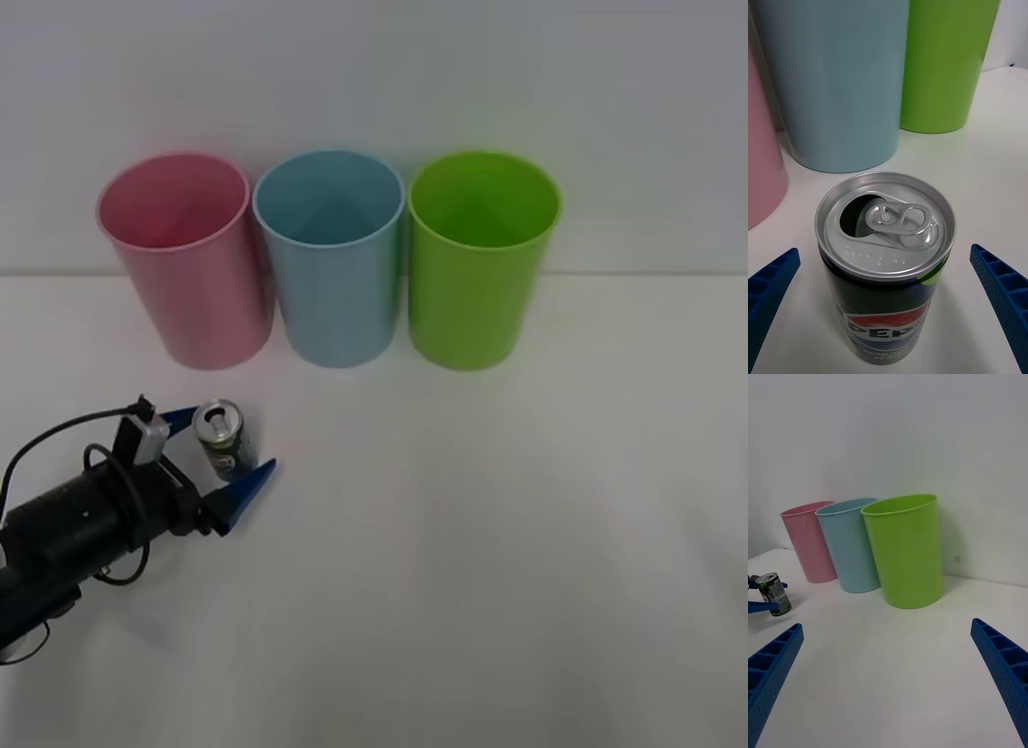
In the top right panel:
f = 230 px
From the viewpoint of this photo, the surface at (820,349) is 5.5in away.
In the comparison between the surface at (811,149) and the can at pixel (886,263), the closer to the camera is the can at pixel (886,263).
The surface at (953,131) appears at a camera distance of 14.4in.
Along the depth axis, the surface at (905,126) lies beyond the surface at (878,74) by 5.5in.
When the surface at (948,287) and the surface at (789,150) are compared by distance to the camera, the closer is the surface at (948,287).
